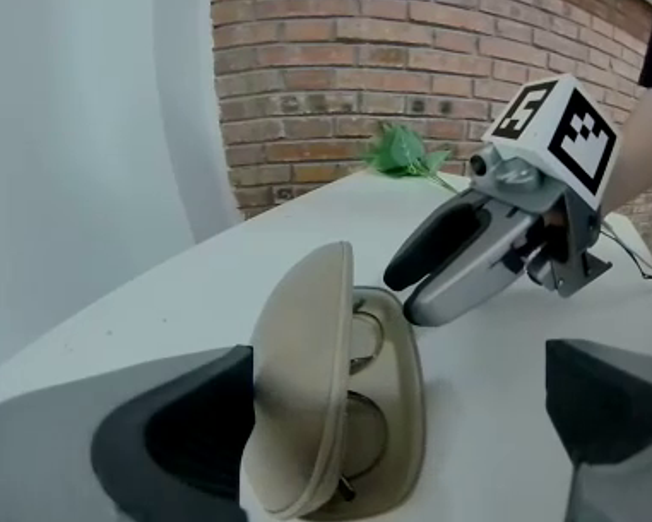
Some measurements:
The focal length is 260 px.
Prompt: Please determine how far apart the point at (x=231, y=129) and the point at (x=317, y=105) are. Answer in centimeters. No need to be exact.
Response: approx. 22 centimeters

Prompt: Is the gap between the camera and the point at (x=584, y=166) smaller than 3.9 centimeters?
Response: no

Prompt: The point at (x=317, y=105) is it farther from camera than the point at (x=502, y=408)?
Response: yes

Prompt: From the camera, how far is the point at (x=231, y=129)? Answer in centimeters. No need to be exact.
Response: approx. 62 centimeters

Prompt: Any idea how far the point at (x=589, y=100) is from the point at (x=584, y=166)? Answer in centimeters. No need to be exact.
Response: approx. 5 centimeters

